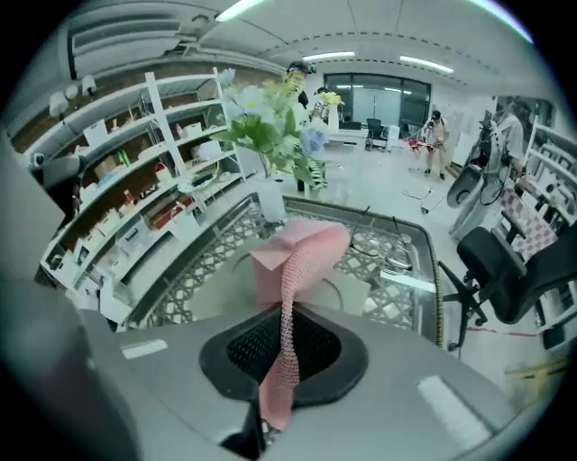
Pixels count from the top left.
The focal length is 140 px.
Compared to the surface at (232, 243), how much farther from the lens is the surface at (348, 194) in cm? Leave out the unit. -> 98.8
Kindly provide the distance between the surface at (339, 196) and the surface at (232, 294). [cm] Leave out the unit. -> 139.7
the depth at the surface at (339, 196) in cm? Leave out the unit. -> 135.1
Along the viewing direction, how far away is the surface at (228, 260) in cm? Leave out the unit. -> 24.2
